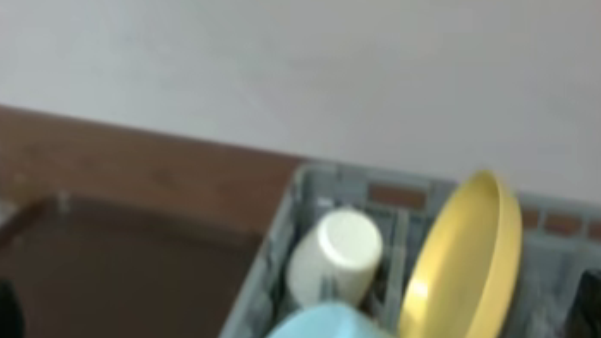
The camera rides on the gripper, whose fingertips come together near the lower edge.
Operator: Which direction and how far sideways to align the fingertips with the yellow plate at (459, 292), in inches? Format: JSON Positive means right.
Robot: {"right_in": 5.5}
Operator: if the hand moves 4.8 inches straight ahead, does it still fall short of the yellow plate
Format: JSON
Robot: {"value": true}
